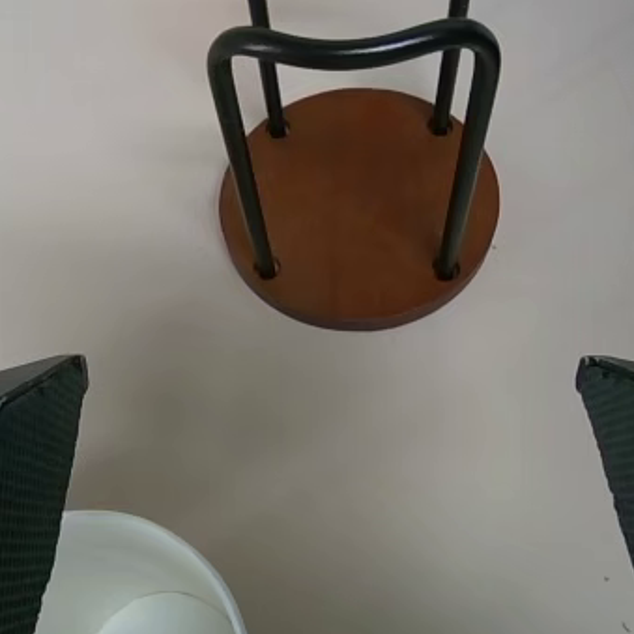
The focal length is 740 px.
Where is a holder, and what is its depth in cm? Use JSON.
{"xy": [350, 182], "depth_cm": 27.5}
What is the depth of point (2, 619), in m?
0.07
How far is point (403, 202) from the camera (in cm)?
26.8
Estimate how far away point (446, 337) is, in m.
0.26
